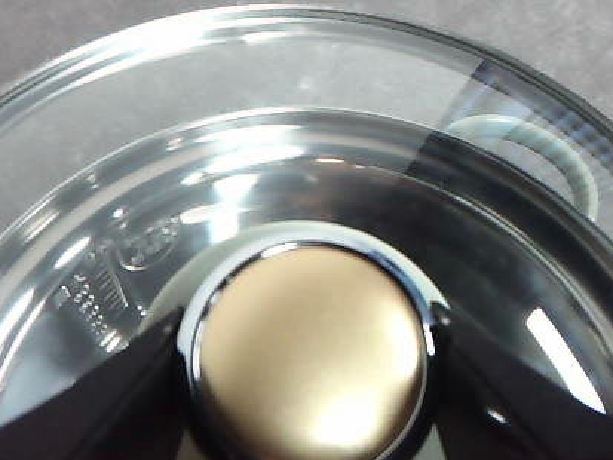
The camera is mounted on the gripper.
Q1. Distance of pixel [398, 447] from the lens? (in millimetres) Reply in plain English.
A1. The estimated depth of pixel [398, 447] from the camera is 104 mm.

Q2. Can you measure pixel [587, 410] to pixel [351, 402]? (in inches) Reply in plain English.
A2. Pixel [587, 410] and pixel [351, 402] sit about 1.3 in from each other.

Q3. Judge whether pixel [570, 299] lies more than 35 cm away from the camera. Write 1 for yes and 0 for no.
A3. 0

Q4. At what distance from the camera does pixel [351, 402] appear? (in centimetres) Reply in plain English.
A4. Pixel [351, 402] sits 10.5 cm from the camera.

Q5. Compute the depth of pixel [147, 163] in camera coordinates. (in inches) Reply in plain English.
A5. In this image, the depth of pixel [147, 163] is roughly 7.6 in.

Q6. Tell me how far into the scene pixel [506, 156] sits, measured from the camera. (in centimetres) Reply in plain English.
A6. Pixel [506, 156] sits 19.6 cm from the camera.

